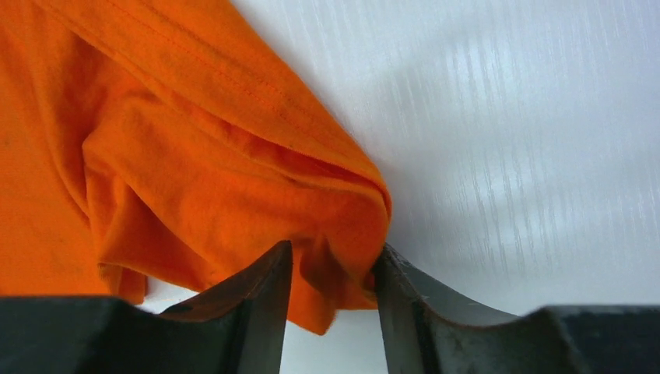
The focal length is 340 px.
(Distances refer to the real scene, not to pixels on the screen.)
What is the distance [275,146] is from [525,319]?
0.122m

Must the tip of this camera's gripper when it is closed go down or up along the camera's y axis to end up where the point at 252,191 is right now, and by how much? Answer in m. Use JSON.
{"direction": "up", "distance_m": 0.026}

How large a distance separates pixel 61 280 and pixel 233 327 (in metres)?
0.200

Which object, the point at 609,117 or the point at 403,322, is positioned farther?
the point at 609,117

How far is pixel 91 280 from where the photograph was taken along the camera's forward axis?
7.61 inches

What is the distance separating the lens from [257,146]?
0.469 feet

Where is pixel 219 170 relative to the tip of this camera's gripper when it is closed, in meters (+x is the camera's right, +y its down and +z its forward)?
(-0.051, -0.036, 0.006)

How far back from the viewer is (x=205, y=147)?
5.96 inches

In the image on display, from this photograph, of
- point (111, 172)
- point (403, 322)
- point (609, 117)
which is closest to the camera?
point (403, 322)

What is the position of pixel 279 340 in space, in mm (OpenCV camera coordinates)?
(-18, 48, 109)

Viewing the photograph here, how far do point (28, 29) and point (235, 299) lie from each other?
166mm

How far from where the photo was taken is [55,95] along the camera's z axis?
0.510ft

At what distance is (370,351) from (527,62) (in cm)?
14.2

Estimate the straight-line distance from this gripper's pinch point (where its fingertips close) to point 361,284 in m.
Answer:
0.019

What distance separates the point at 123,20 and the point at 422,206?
5.80 inches

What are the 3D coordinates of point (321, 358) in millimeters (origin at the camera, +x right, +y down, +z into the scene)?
(-8, 85, 172)

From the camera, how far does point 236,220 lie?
156 millimetres

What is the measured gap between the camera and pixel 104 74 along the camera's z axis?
0.519 feet

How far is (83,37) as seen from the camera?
0.472 ft

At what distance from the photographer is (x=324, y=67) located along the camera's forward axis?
0.450 ft

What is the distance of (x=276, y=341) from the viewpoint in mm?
102

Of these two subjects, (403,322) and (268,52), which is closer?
(403,322)

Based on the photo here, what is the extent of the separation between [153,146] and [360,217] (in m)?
0.102

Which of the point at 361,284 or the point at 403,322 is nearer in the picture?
the point at 403,322

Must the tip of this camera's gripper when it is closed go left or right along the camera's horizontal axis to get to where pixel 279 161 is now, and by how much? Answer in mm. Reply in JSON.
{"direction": "left", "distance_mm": 22}

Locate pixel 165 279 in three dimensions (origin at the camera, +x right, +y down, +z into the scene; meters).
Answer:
(-0.086, 0.044, 0.170)

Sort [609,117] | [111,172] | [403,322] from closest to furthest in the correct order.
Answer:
1. [403,322]
2. [609,117]
3. [111,172]
